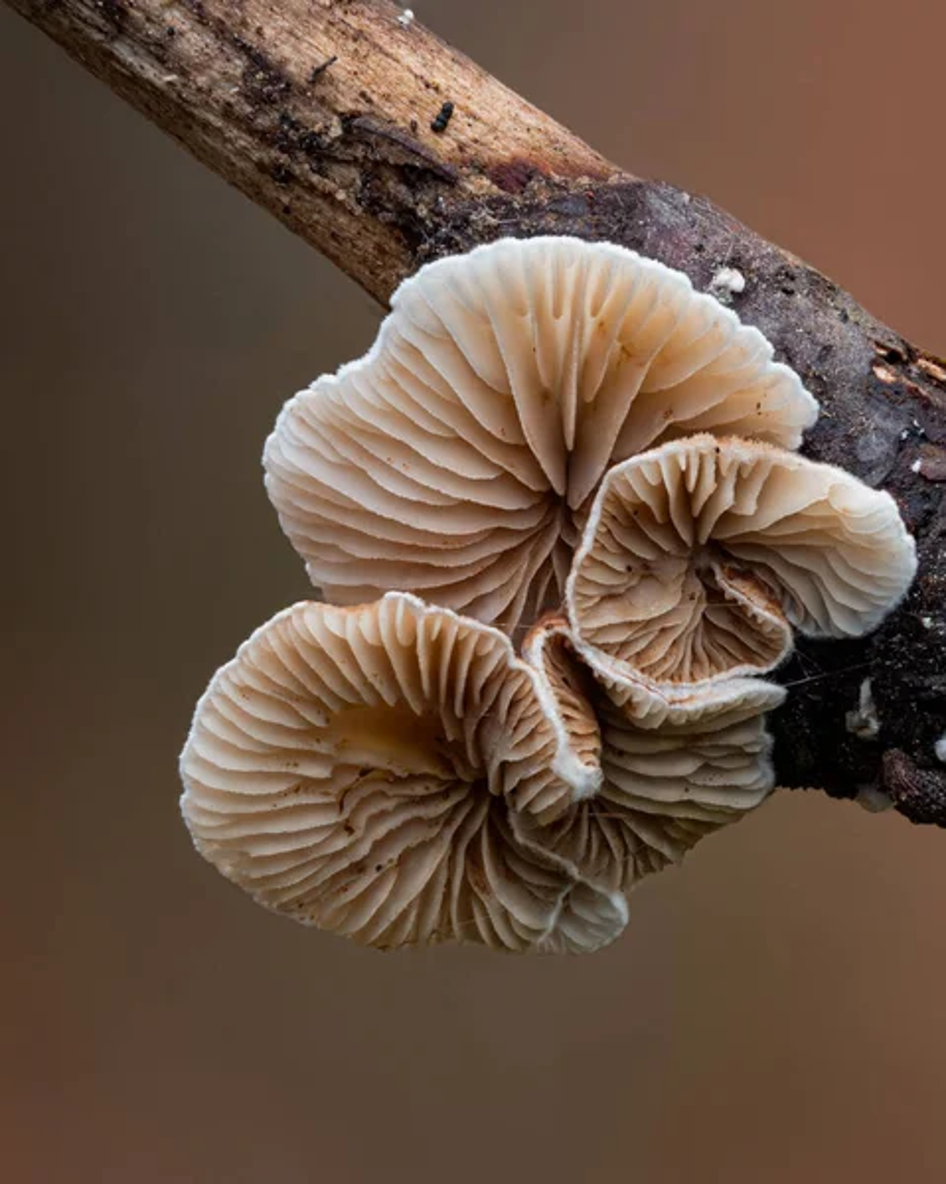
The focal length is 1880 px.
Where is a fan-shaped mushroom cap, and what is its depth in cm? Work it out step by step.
Pixel: (510, 421)
Endpoints: (285, 527), (731, 314)
Size in the image = √((731 - 285)² + (527 - 314)²) = 494 px
Physical size ≈ 1.7 cm
Distance from the camera = focal length · physical size / size in the image = 1880 · 1.7 / 494 = 6.5 cm
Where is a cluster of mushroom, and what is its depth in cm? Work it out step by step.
Pixel: (526, 606)
Endpoints: (318, 920), (727, 310)
Size in the image = √((727 - 318)² + (920 - 310)²) = 734 px
Physical size ≈ 2.5 cm
Distance from the camera = focal length · physical size / size in the image = 1880 · 2.5 / 734 = 6.4 cm
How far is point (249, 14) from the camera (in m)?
0.07
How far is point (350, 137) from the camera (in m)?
0.07
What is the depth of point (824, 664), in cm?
6.6
